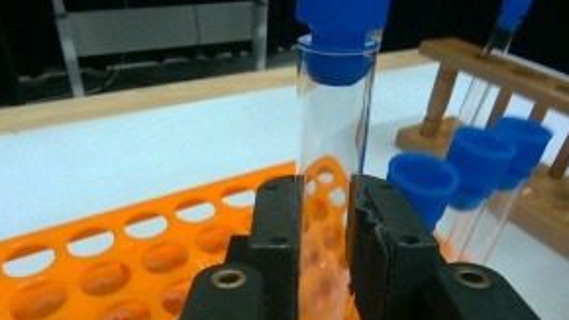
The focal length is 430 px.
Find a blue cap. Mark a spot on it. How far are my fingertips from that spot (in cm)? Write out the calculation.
Where the fingertips would meet: at (320, 227), depth ≈ 11.4 cm
Blue cap: at (481, 150), depth ≈ 10.6 cm
Forward = object depth − fingertip depth = 10.6 − 11.4 = -0.8 cm
Right of the fingertips ≈ 4.0 cm
Down from the fingertips ≈ -2.0 cm
Total distance = √(forward² + right² + down²) = √((-0.8)² + 4.0² + (-2.0)²) = 4.5 cm
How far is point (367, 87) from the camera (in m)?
0.067
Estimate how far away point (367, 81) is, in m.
0.066
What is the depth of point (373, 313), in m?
0.081
